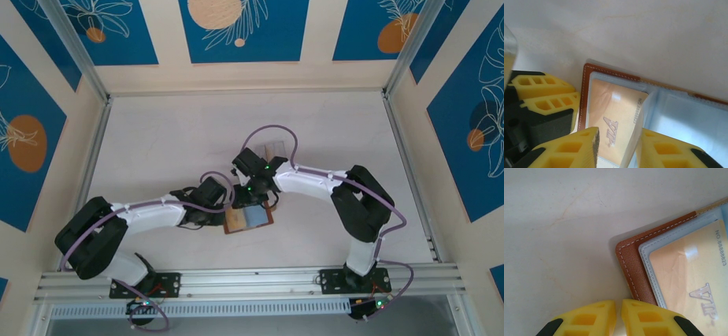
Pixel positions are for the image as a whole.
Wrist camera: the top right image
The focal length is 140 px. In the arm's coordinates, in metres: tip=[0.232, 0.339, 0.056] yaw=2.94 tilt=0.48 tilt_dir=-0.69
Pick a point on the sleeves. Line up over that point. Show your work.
Sleeves: at (686, 116)
Going straight down, the gripper lands at: (631, 114)
Gap right in the picture ≈ 0.043 m
Gap up in the picture ≈ 0.007 m
Picture right, in the arm's axes = (cos(yaw), sin(yaw)) = (cos(2.94), sin(2.94)) = (-0.980, 0.200)
Picture up, in the arm's axes = (-sin(yaw), cos(yaw)) = (-0.200, -0.980)
Move = gap right × picture right + gap up × picture up = 0.043 × (-0.980, 0.200) + 0.007 × (-0.200, -0.980) = (-0.044, 0.002) m
Target = tip + move = (0.232, 0.339) + (-0.044, 0.002) = (0.188, 0.341) m
Length of the move = √((-0.044)² + 0.002²) = 0.044 m
Lined up before moving (within 0.02 m)? 0.044 ≥ 0.02, so no
